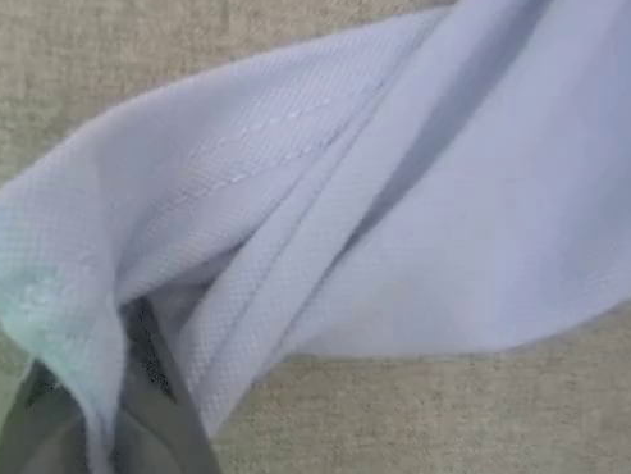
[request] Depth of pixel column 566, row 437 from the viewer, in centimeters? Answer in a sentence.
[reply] The range from the camera to pixel column 566, row 437 is 15.5 centimeters.
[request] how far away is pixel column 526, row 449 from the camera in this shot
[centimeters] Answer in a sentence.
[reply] From the lens, pixel column 526, row 449 is about 15.4 centimeters away.
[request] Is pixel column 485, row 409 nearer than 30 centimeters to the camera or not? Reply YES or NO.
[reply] YES
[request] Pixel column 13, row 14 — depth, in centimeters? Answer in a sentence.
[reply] The camera is separated from pixel column 13, row 14 by 8.9 centimeters.
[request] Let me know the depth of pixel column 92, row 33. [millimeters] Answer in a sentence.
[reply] The estimated depth of pixel column 92, row 33 from the camera is 96 millimeters.
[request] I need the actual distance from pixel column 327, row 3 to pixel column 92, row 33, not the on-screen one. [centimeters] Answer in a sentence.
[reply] In the real scene, pixel column 327, row 3 and pixel column 92, row 33 are separated by 4.3 centimeters, point to point.
